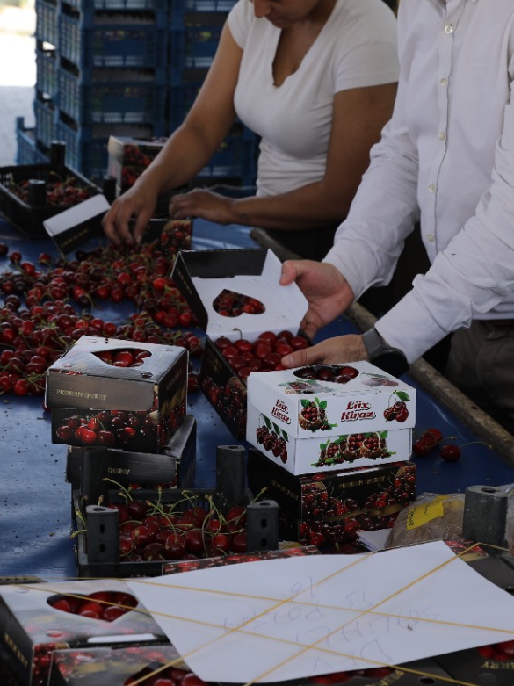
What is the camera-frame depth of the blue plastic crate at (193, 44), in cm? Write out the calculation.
Edges: (196, 13), (196, 83)
Physical size across the line of sight ≈ 33.3 cm
Apparent size = 83 - 13 = 70 px
Focal length ≈ 1220 px
Depth = focal length * physical size / apparent size = 1220 * 33.3 / 70 = 580.4 cm
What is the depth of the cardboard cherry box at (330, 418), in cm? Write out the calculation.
Edges: (246, 427), (415, 406)
Physical size across the line of sight ≈ 27.5 cm
Apparent size = sqrt((415 - 246)^2 + (427 - 406)^2) = 170 px
Depth = focal length * physical size / apparent size = 1220 * 27.5 / 170 = 197.4 cm
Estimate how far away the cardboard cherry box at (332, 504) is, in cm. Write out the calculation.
Edges: (248, 484), (414, 498)
Physical size across the line of sight ≈ 26.9 cm
Apparent size = sqrt((414 - 248)^2 + (498 - 484)^2) = 167 px
Depth = focal length * physical size / apparent size = 1220 * 26.9 / 167 = 196.5 cm
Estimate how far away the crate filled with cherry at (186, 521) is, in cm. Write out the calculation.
Edges: (74, 516), (279, 508)
Physical size across the line of sight ≈ 29.9 cm
Apparent size = sqrt((279 - 74)^2 + (516 - 508)^2) = 205 px
Depth = focal length * physical size / apparent size = 1220 * 29.9 / 205 = 177.9 cm
